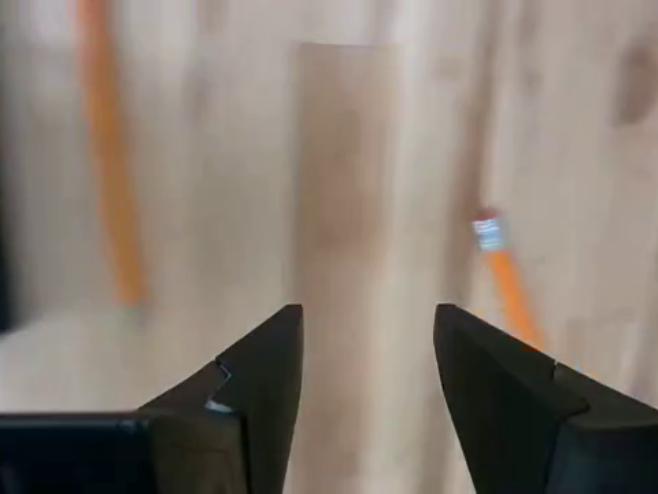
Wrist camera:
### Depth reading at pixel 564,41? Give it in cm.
Its depth is about 18.9cm.

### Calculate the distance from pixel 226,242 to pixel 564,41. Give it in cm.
17.1cm or so.

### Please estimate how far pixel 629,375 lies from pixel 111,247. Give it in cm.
roughly 26.0cm

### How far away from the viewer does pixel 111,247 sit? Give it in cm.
Around 19.8cm.

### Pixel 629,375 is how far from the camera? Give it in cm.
Maybe 22.1cm.

